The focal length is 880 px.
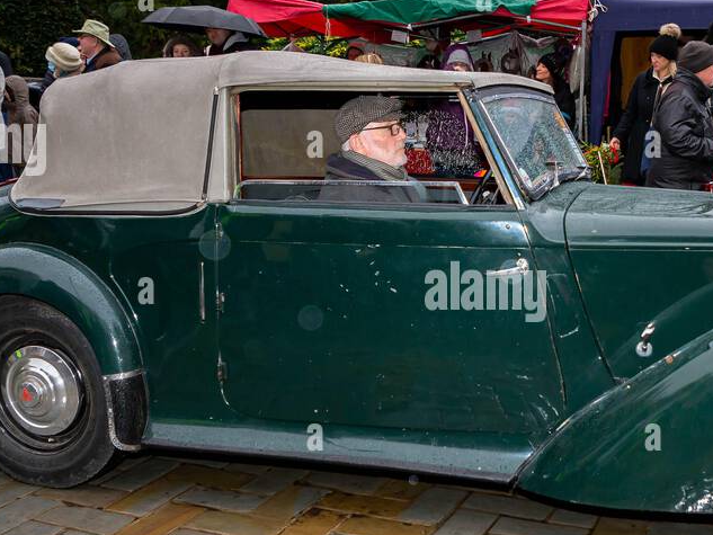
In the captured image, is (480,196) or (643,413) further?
(480,196)

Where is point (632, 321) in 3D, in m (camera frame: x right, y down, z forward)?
(1.03, 0.20, 3.16)

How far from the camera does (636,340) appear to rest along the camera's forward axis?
10.4ft

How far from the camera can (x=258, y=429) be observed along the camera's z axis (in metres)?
3.62

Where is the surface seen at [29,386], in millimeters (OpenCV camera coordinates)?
(-1379, 523, 3979)

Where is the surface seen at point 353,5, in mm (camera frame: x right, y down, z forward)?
(4, -3387, 11893)

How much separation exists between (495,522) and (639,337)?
98 cm

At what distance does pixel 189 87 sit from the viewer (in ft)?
12.3

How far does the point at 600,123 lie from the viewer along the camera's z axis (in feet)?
32.4

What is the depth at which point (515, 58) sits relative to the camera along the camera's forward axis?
1200cm

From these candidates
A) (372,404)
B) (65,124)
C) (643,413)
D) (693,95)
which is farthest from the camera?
(693,95)

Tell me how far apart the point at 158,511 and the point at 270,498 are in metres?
0.46

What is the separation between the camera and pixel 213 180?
3.66m

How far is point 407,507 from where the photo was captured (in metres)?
3.67

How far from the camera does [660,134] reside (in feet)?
18.8

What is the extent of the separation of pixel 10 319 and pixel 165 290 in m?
0.73

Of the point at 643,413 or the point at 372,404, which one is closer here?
the point at 643,413

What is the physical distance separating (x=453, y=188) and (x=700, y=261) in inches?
48.1

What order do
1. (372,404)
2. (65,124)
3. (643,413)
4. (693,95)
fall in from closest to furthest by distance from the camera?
1. (643,413)
2. (372,404)
3. (65,124)
4. (693,95)

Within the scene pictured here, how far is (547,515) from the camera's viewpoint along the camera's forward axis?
3545mm

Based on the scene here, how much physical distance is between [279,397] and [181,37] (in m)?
5.62

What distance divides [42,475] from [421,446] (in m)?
1.74
